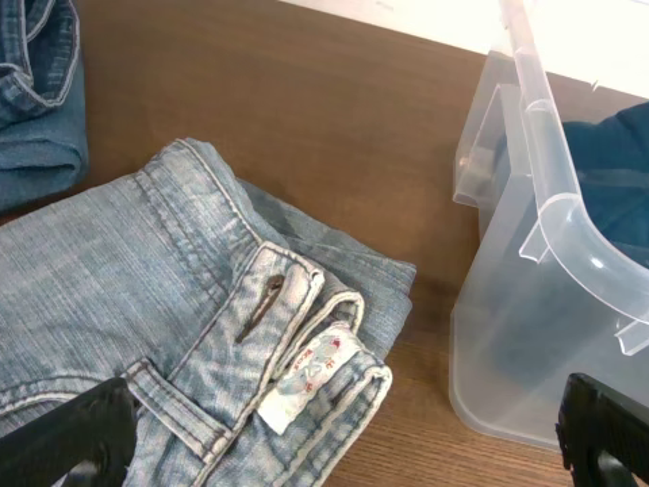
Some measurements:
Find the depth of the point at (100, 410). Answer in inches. That's 3.4 inches.
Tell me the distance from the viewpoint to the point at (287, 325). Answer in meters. Roughly 0.165 meters.
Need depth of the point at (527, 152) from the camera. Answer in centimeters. Around 15.0 centimeters.
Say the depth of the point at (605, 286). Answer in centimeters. Close to 10.8 centimeters.
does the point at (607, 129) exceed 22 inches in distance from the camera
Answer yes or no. No
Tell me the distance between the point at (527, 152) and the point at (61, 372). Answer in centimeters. Approximately 19.2 centimeters.
